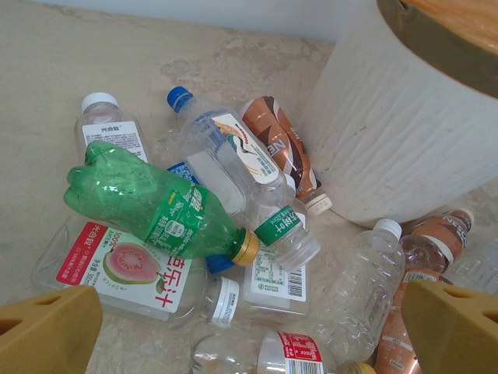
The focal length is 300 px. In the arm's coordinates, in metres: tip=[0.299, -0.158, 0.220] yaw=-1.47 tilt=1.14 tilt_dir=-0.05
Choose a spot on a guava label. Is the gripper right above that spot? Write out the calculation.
Guava label: pixel (117, 269)
Where the gripper would land: (171, 371)
Offset right in the image ~ -0.056 m
Offset up in the image ~ 0.062 m
Image right, in the arm's axes = (cos(yaw), sin(yaw)) = (cos(-1.47), sin(-1.47)) = (0.101, -0.995)
Image up, in the arm's axes = (-sin(yaw), cos(yaw)) = (0.995, 0.101)
Move = offset right * image right + offset up * image up = -0.056 * (0.101, -0.995) + 0.062 * (0.995, 0.101) = (0.056, 0.062) m
Goal = tip + move = (0.299, -0.158) + (0.056, 0.062) = (0.355, -0.096) m
Distance to move = sqrt(0.056**2 + 0.062**2) = 0.084 m
Lined up (within 0.02 m)? 0.084 >= 0.02, so no
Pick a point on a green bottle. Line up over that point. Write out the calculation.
Green bottle: pixel (155, 206)
Where the gripper would land: (171, 371)
Offset right in the image ~ -0.037 m
Offset up in the image ~ 0.094 m
Image right, in the arm's axes = (cos(yaw), sin(yaw)) = (cos(-1.47), sin(-1.47)) = (0.101, -0.995)
Image up, in the arm's axes = (-sin(yaw), cos(yaw)) = (0.995, 0.101)
Move = offset right * image right + offset up * image up = -0.037 * (0.101, -0.995) + 0.094 * (0.995, 0.101) = (0.090, 0.046) m
Goal = tip + move = (0.299, -0.158) + (0.090, 0.046) = (0.389, -0.112) m
Distance to move = sqrt(0.090**2 + 0.046**2) = 0.101 m
Already lined up (within 0.02 m)? 0.101 >= 0.02, so no
